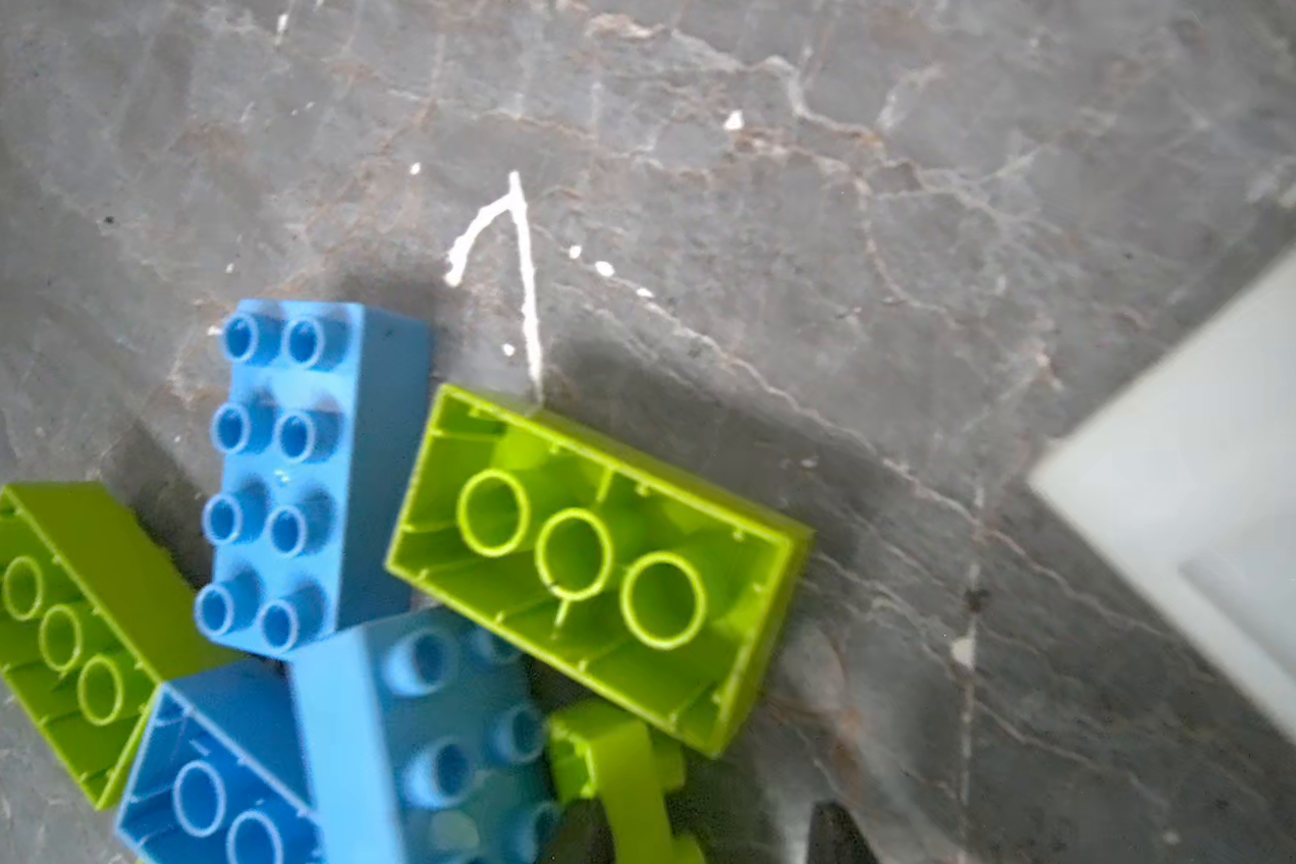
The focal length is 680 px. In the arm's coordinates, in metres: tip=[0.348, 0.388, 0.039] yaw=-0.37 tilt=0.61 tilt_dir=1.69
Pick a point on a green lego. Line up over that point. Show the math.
Green lego: at (649, 848)
Where the gripper would land: (753, 761)
Gap right in the picture ≈ -0.012 m
Gap up in the picture ≈ -0.007 m
Picture right, in the arm's axes = (cos(yaw), sin(yaw)) = (cos(-0.37), sin(-0.37)) = (0.932, -0.362)
Picture up, in the arm's axes = (-sin(yaw), cos(yaw)) = (0.362, 0.932)
Move = gap right × picture right + gap up × picture up = -0.012 × (0.932, -0.362) + (-0.007) × (0.362, 0.932) = (-0.014, -0.002) m
Target = tip + move = (0.348, 0.388) + (-0.014, -0.002) = (0.334, 0.386) m
Distance to move = √((-0.014)² + (-0.002)²) = 0.014 m
Lined up before the move (within 0.02 m)? 0.014 < 0.02, so yes
